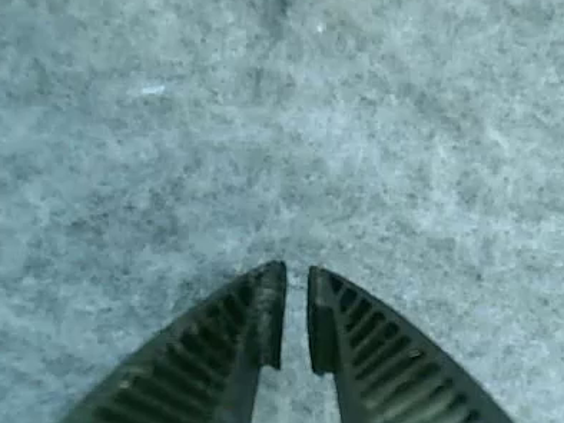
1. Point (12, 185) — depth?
135 millimetres.
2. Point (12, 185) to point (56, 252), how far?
16 millimetres.
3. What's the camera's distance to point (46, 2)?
138 millimetres.
